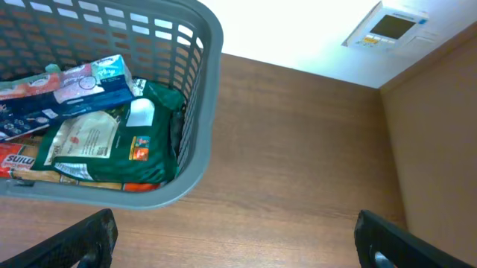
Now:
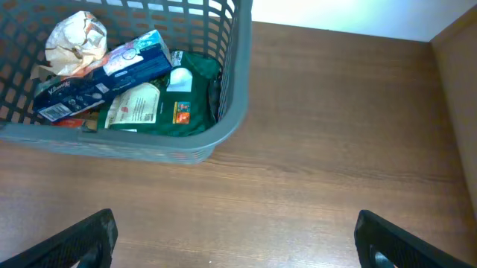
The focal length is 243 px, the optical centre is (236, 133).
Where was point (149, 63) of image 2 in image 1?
[110, 94]
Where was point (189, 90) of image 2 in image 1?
[150, 124]
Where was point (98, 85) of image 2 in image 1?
[44, 111]
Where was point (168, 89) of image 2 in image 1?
[127, 124]
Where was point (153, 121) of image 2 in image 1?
[107, 156]
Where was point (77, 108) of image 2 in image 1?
[15, 132]
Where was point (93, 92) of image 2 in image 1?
[38, 116]
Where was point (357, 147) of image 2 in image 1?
[314, 185]
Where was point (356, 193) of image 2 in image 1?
[312, 231]
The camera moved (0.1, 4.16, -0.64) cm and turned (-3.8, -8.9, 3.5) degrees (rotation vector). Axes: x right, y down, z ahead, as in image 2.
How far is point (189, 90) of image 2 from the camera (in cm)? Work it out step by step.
Match in image 1: (150, 124)
Lens distortion: small
Corrected for the turn = (150, 124) rotated by (3.8, 8.9, -3.5) degrees = (189, 112)
Parallax in y = 112 − 90 = 22 px
Pixels from centre = 112 − 133 = -21 px
Depth = (focal length × move down − pixels from centre × move ahead) ÷ parallax = (243 × 4.16 − (-21) × (-0.64)) ÷ 22 = (1010.88 − 13.44) ÷ 22 = 997.44 ÷ 22 = 45.3 cm
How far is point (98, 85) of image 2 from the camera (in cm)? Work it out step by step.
Match in image 1: (44, 111)
Lens distortion: small
Corrected for the turn = (44, 111) rotated by (3.8, 8.9, -3.5) degrees = (97, 107)
Parallax in y = 107 − 85 = 22 px
Pixels from centre = 107 − 133 = -26 px
Depth = (focal length × move down − pixels from centre × move ahead) ÷ parallax = (243 × 4.16 − (-26) × (-0.64)) ÷ 22 = (1010.88 − 16.64) ÷ 22 = 994.24 ÷ 22 = 45.2 cm
